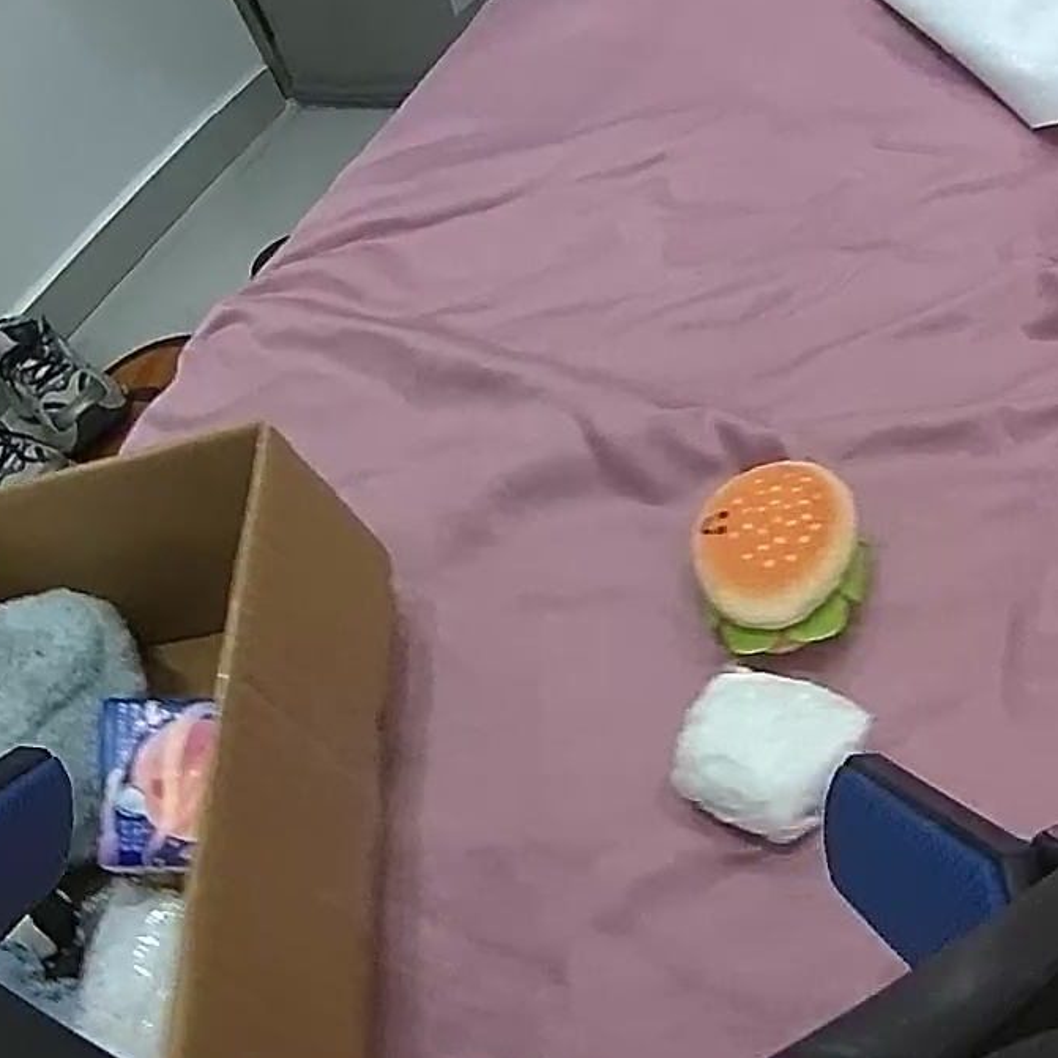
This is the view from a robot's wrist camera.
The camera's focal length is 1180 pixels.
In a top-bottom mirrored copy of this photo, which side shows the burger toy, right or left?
right
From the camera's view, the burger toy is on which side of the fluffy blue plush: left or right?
right
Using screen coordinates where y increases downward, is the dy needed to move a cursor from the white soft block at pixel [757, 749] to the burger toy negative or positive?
negative
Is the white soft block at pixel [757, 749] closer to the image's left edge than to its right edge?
no
